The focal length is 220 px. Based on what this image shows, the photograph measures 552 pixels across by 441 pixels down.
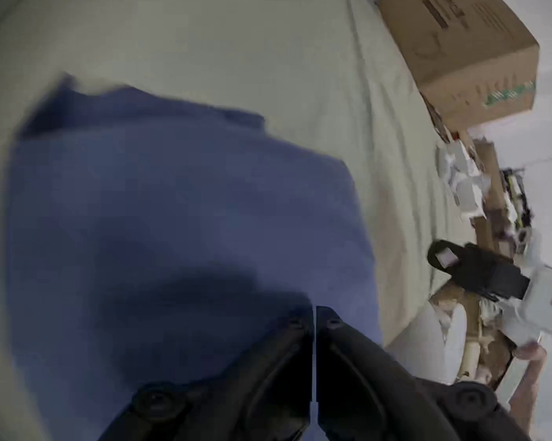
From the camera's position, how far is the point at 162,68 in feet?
0.36

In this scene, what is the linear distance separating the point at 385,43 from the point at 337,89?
388mm

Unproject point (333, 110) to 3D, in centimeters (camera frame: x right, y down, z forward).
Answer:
(5.5, -11.1, 20.2)

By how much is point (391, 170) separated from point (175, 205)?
256 millimetres

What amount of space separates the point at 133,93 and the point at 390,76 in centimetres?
43.0

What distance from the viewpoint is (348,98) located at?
22.2 centimetres

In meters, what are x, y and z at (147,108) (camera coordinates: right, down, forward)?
(-0.074, -0.061, 0.104)

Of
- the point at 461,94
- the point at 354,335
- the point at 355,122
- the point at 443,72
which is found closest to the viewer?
the point at 354,335

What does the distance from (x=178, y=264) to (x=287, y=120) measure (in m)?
0.13

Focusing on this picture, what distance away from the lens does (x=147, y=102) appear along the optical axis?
4.10 inches

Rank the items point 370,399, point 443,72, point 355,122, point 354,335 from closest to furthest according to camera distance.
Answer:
point 370,399 → point 354,335 → point 355,122 → point 443,72

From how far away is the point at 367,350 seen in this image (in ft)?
0.21

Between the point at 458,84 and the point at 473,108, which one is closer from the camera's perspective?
the point at 458,84

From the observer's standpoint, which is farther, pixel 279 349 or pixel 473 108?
pixel 473 108

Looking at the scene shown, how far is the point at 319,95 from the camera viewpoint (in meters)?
0.19

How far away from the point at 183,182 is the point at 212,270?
47mm

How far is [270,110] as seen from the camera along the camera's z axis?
15.6 cm

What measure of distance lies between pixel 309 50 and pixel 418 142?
0.971 ft

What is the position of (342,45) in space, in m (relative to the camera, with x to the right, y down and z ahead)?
(0.082, -0.245, 0.239)

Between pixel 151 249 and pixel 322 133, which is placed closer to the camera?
pixel 151 249

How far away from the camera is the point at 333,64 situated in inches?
8.51

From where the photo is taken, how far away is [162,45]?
0.11m

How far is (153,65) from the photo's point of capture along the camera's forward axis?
106mm
